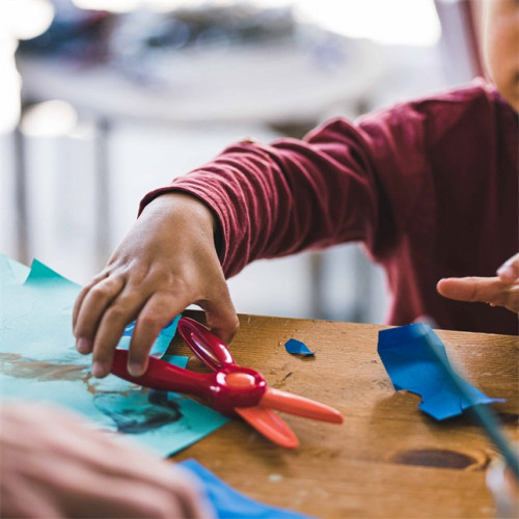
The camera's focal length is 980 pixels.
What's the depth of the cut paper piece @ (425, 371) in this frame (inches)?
Roughly 21.5 inches from the viewpoint.
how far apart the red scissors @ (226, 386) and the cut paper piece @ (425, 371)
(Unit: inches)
Around 4.5 inches.
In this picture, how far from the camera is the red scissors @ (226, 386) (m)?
That's 0.506 metres.
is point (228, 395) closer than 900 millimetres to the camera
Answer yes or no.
Yes
